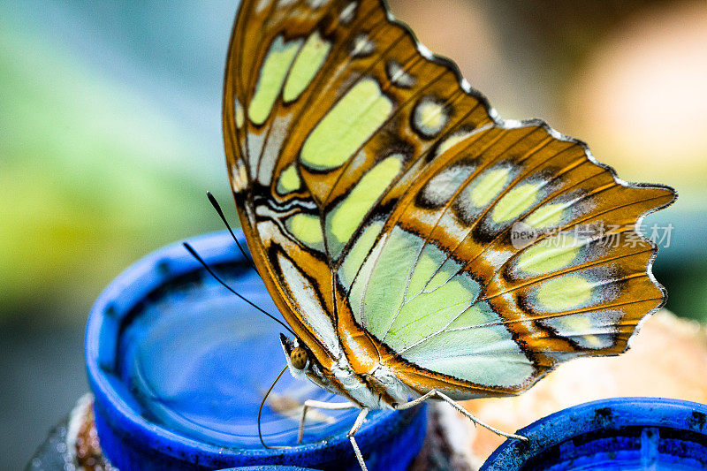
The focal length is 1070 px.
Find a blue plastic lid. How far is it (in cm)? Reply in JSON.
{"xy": [213, 376], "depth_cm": 11.7}
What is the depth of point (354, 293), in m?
0.105
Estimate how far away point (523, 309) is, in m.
0.107
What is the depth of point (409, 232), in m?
0.104
